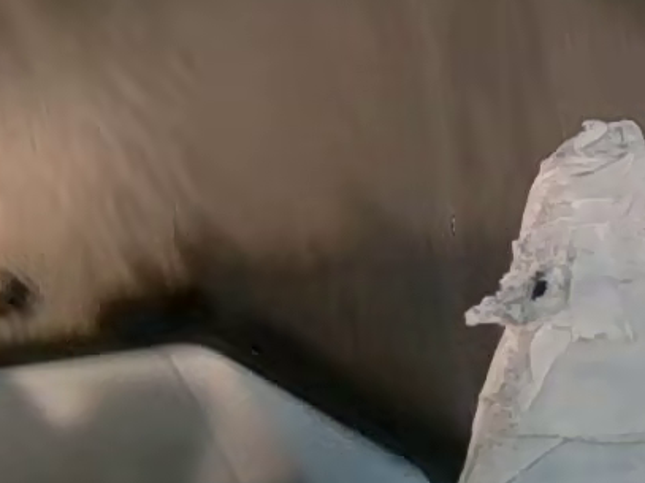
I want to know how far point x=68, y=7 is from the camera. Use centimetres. 88.7 centimeters.
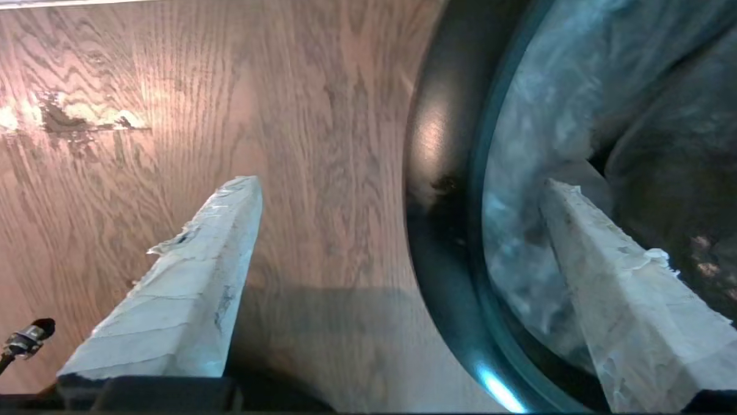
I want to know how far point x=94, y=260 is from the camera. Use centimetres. 53.7 centimeters.
